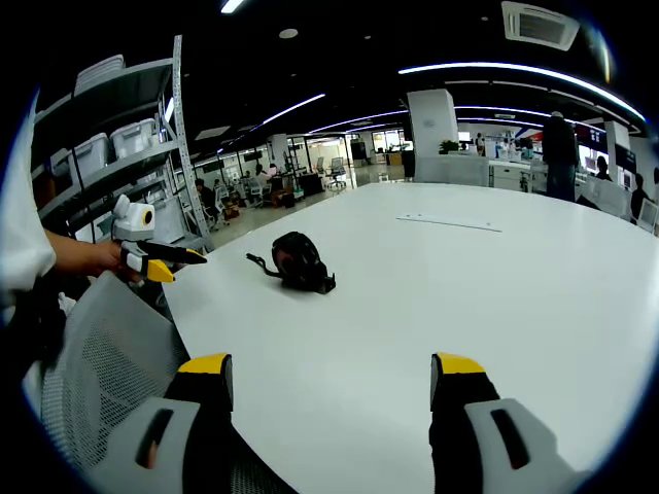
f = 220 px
Query: which of the surface at 388,148 and the tape measure seen at 301,260 does the camera see from farther away
Result: the surface at 388,148
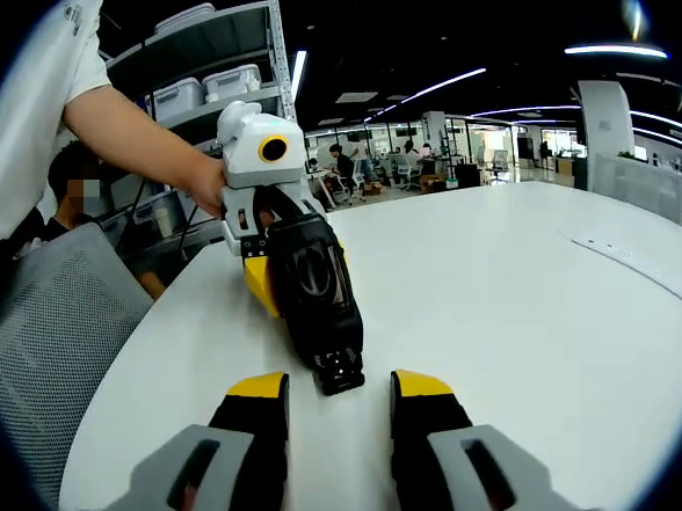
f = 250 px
Query: which of the surface at 186,211 and the tape measure seen at 314,290 does the camera see from farther away
Result: the surface at 186,211
